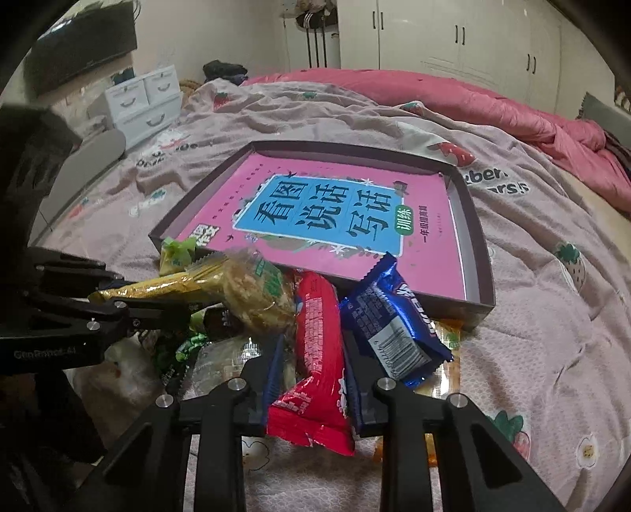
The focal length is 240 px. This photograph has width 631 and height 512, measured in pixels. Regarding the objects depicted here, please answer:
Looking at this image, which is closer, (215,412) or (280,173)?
(215,412)

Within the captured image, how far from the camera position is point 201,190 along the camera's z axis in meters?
0.257

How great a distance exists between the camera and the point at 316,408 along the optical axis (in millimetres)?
78

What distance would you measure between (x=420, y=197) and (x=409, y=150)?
0.484 ft

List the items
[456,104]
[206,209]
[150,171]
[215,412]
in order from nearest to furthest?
[215,412] → [206,209] → [150,171] → [456,104]

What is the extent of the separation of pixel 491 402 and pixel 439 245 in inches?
5.84

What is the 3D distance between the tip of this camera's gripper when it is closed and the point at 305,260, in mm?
90

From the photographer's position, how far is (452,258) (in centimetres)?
19.6

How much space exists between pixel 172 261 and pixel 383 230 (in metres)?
0.188

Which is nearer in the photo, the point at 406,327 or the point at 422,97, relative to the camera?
the point at 406,327

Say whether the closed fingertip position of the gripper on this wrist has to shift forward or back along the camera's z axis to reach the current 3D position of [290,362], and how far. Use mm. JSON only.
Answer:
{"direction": "back", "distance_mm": 24}

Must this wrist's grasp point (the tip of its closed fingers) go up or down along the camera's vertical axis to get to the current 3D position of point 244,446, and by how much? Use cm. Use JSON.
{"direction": "down", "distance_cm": 6.7}

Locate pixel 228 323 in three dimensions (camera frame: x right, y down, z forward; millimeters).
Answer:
(-57, 32, 155)

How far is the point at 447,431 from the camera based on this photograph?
0.056m

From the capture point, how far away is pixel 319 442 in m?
0.074

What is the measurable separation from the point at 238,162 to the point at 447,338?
330mm

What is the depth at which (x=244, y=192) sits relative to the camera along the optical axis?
28.0 cm

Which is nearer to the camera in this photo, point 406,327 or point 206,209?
point 406,327

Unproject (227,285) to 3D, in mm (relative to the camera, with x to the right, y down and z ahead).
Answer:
(-47, 5, 127)

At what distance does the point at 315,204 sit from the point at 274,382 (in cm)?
20.6

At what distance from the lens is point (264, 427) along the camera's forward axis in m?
0.065

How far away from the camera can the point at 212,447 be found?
0.049 meters

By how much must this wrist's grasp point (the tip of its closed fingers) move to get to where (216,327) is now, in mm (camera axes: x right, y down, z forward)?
(-67, -1, 26)

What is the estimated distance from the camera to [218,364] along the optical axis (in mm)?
123

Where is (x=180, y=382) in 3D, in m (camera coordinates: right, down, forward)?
(-0.088, 0.071, 0.133)

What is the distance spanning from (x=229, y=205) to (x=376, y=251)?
0.572ft

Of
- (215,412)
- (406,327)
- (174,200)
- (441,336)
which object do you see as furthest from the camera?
(174,200)
